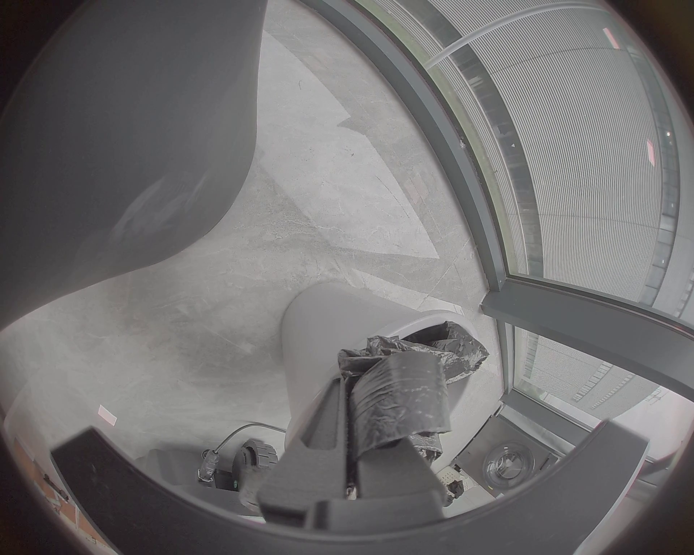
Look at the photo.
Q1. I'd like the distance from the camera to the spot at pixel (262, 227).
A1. 27.7 cm

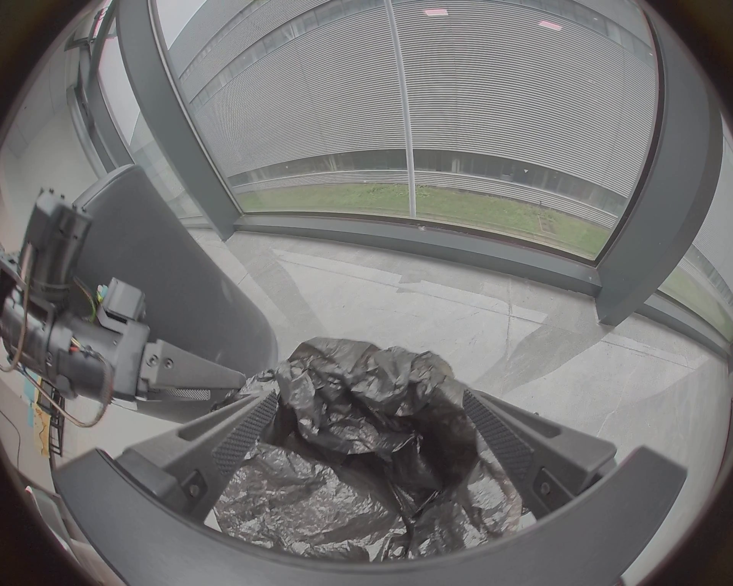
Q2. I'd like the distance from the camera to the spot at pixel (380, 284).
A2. 46.0 cm

